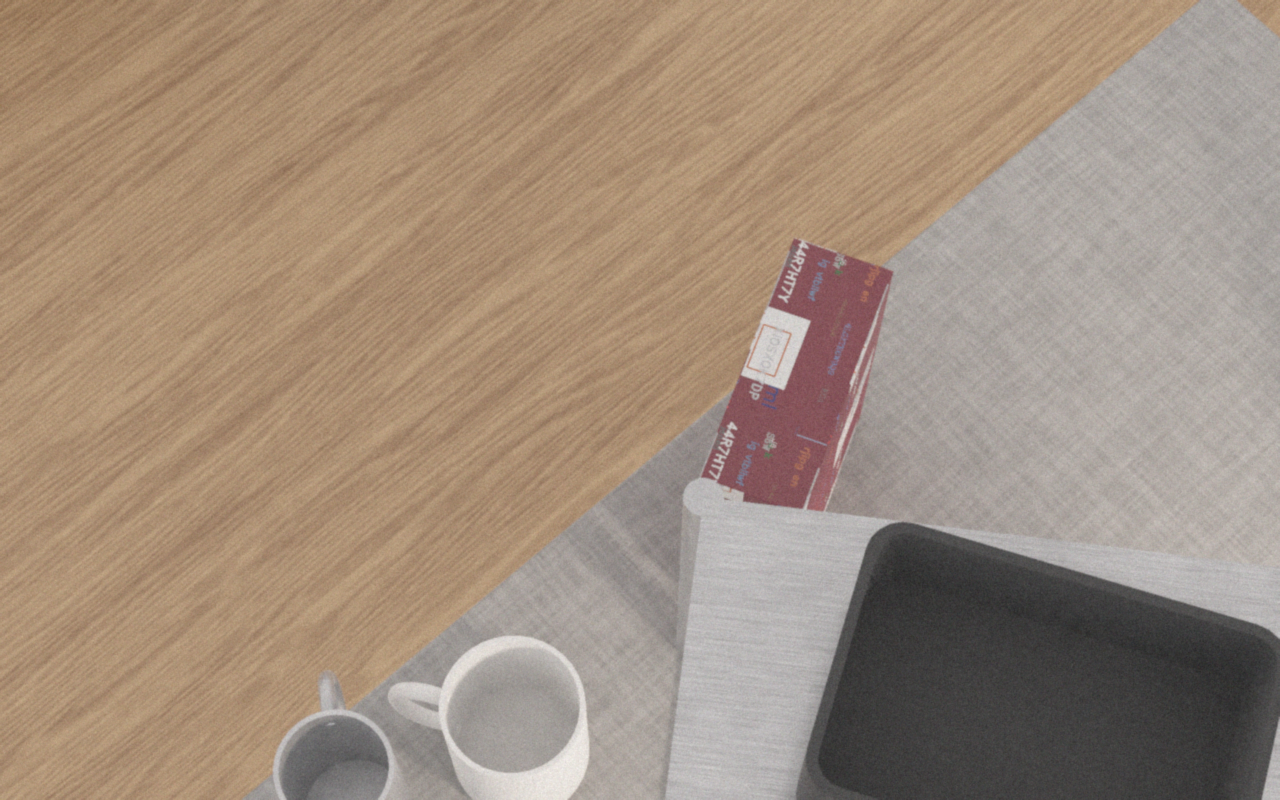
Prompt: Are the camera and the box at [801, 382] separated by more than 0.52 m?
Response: Yes.

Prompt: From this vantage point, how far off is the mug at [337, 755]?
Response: Roughly 1.40 m.

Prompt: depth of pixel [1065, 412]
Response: Roughly 1.51 m.

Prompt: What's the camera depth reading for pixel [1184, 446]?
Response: Roughly 1.50 m.

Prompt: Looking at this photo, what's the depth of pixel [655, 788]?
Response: Roughly 1.41 m.

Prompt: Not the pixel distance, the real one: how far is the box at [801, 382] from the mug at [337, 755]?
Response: Roughly 0.37 m.

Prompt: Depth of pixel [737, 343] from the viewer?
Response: Roughly 2.42 m.

